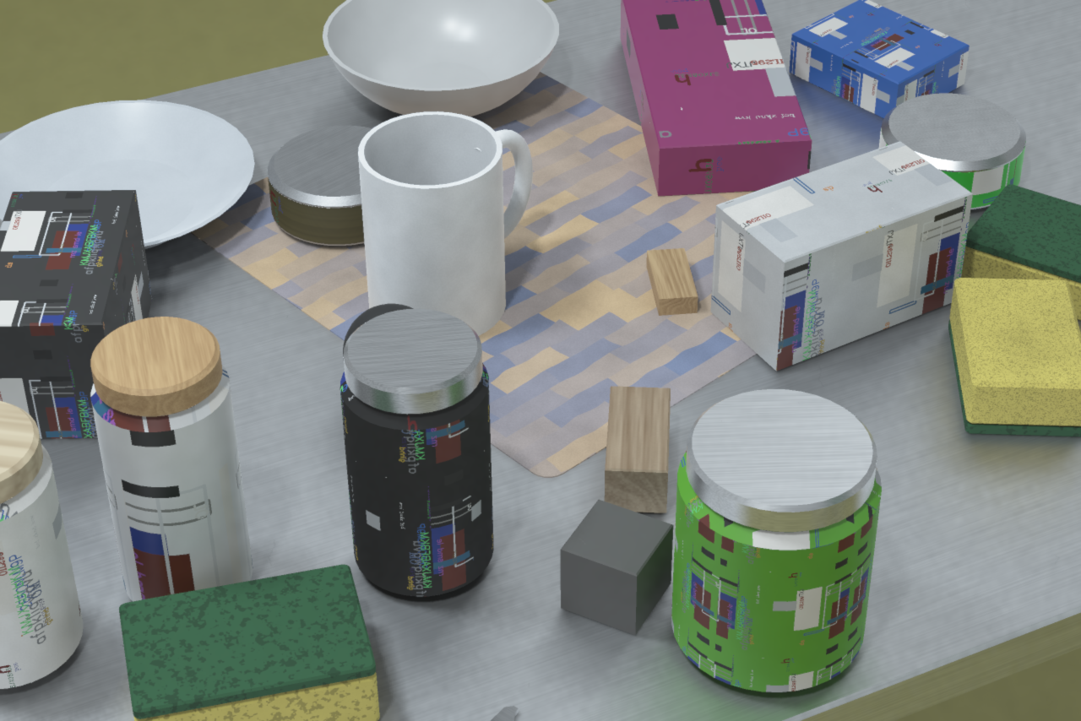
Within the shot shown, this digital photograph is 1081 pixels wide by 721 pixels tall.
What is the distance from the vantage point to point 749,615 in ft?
2.963

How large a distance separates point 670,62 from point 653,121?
70 millimetres

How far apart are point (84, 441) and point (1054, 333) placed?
50.2cm

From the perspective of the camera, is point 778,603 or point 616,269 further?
point 616,269

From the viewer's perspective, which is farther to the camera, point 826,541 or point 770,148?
point 770,148

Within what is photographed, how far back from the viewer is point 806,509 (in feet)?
2.852

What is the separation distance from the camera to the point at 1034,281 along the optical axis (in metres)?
1.125

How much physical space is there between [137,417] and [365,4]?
1.741 ft

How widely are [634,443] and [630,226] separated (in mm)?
231

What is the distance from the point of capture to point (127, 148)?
1286 mm

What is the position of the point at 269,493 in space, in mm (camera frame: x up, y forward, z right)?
(-66, 1046, -134)

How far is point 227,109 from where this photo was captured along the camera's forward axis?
1.337 metres

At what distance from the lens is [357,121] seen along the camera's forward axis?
1.325 m

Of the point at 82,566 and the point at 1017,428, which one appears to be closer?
the point at 82,566

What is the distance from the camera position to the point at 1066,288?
112.0 centimetres

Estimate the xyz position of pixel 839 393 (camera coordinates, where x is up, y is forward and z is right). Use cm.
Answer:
(-1.7, 110.5, 15.7)

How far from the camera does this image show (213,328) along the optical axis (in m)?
1.154
